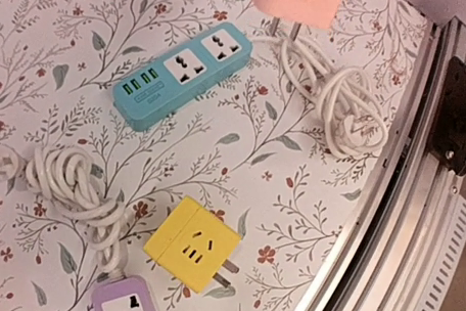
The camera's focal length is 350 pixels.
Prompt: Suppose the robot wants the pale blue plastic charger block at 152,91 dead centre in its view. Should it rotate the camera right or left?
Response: left

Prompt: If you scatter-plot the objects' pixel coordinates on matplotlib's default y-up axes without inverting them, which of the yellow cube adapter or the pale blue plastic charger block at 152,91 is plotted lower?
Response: the pale blue plastic charger block

